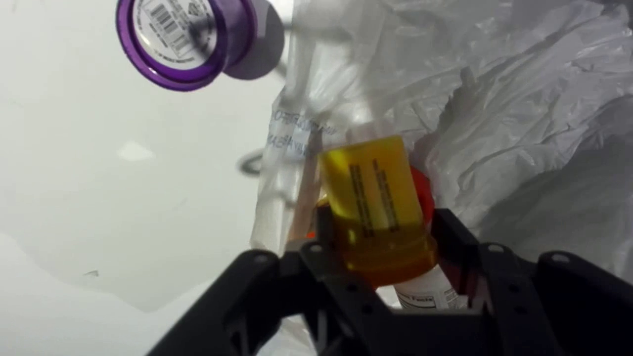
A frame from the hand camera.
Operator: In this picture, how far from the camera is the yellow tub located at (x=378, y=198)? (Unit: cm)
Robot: Approximately 15.0 cm.
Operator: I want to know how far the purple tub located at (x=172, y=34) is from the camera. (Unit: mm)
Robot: 149 mm, roughly.
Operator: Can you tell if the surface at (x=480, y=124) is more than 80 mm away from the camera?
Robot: yes
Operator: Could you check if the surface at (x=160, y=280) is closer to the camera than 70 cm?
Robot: yes
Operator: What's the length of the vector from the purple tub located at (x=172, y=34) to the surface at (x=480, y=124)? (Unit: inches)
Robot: They're about 6.6 in apart.
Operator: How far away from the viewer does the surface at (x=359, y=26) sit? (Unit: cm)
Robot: Maybe 18.1 cm.
